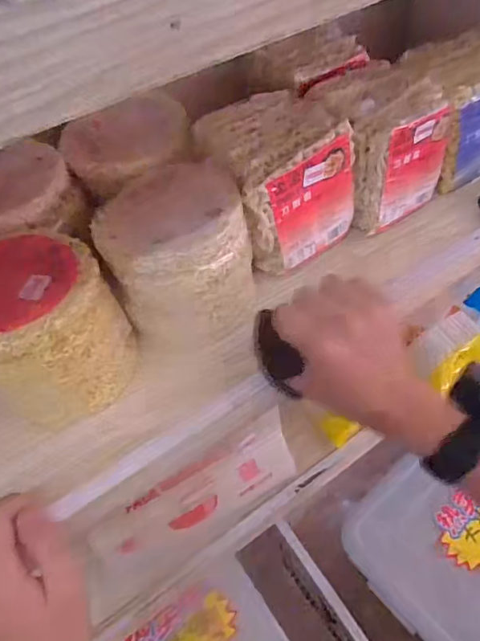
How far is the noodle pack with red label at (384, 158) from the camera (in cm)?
49.2
